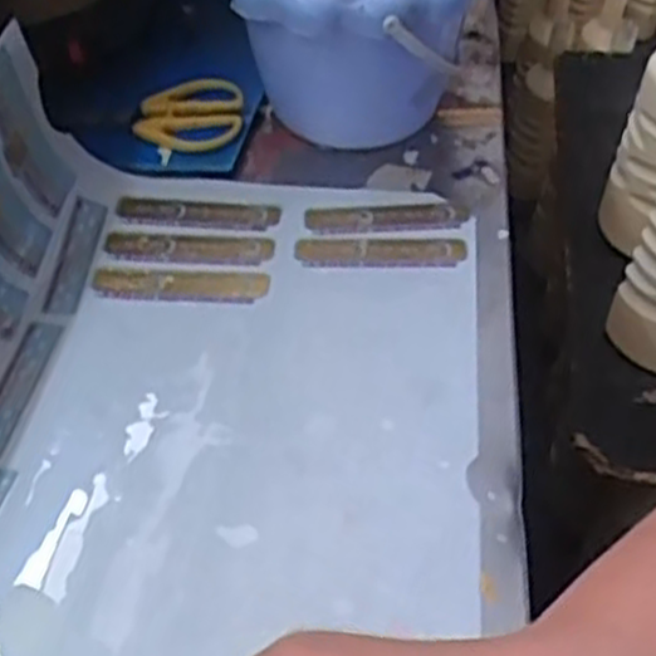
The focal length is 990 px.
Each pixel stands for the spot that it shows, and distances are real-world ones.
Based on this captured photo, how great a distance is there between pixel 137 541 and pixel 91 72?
327 millimetres

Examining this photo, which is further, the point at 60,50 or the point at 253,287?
the point at 60,50

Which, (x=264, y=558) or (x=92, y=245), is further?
(x=92, y=245)

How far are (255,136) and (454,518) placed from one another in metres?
0.300

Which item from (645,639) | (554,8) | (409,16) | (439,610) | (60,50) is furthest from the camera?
(554,8)

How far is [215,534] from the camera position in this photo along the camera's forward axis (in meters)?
0.419

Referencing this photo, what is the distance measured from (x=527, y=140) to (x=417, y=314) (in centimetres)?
102.1

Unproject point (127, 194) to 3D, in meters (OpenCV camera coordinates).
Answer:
(-0.116, -0.078, 0.581)

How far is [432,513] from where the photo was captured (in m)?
0.427

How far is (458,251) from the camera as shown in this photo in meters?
0.543

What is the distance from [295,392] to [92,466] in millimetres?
101

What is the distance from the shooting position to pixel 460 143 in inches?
24.28

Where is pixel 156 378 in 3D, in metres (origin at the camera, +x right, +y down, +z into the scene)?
(-0.082, 0.025, 0.480)

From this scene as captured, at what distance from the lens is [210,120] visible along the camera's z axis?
0.607 metres

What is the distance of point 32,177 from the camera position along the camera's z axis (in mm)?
533

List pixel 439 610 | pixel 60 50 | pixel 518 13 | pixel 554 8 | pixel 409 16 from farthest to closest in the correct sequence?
pixel 518 13 → pixel 554 8 → pixel 60 50 → pixel 409 16 → pixel 439 610

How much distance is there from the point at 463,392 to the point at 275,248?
0.139 metres

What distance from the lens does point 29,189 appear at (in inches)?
20.92

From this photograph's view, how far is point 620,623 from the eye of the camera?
9.93 inches

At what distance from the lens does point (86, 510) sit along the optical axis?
42.8 centimetres

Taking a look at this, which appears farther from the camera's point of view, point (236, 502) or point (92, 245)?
point (92, 245)

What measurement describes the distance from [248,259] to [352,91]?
11.6 cm

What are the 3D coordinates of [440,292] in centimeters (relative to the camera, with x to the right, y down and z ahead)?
(6.0, -1.9, 52.4)
